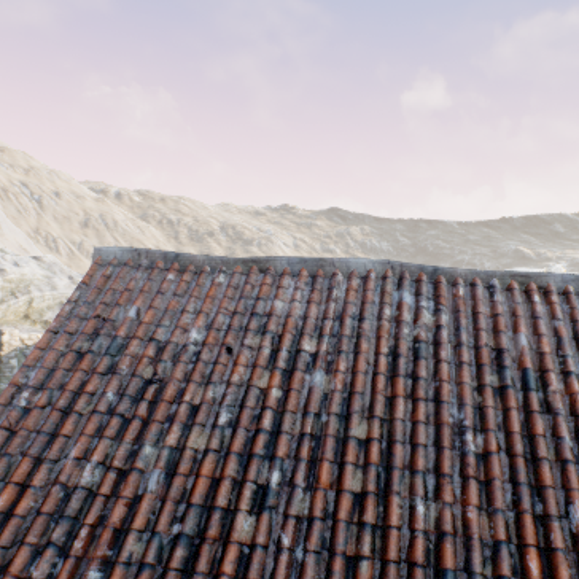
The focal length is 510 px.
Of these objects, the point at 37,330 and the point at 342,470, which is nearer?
the point at 342,470

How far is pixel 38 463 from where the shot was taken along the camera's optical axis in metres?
4.38

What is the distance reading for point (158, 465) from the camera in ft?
13.7

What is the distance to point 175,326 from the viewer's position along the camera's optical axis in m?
5.28

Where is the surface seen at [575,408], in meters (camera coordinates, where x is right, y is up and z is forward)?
(2.40, -1.00, 4.09)

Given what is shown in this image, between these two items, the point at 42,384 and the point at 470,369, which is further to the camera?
the point at 42,384

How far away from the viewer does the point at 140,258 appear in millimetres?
6076

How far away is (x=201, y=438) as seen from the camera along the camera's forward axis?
171 inches

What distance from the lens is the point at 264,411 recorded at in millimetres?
4410

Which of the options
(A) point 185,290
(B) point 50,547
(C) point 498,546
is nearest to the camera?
(C) point 498,546

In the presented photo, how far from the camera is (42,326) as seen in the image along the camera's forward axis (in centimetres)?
2771

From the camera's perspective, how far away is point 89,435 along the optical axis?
4.48 m

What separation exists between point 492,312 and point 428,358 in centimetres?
89

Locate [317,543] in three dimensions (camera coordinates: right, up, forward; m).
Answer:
(0.21, -1.79, 3.60)

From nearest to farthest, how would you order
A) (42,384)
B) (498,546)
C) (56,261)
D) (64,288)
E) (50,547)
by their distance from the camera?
(498,546)
(50,547)
(42,384)
(64,288)
(56,261)

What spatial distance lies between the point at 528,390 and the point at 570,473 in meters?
0.76

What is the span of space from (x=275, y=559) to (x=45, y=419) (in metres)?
2.44

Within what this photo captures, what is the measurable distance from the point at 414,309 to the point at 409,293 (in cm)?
22

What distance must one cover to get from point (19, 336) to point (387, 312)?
20.8 m

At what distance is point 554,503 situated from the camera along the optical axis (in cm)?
357

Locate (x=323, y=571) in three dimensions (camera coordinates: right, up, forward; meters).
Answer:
(0.25, -1.94, 3.50)

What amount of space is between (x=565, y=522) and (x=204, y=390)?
3080mm

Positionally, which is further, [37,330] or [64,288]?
[64,288]
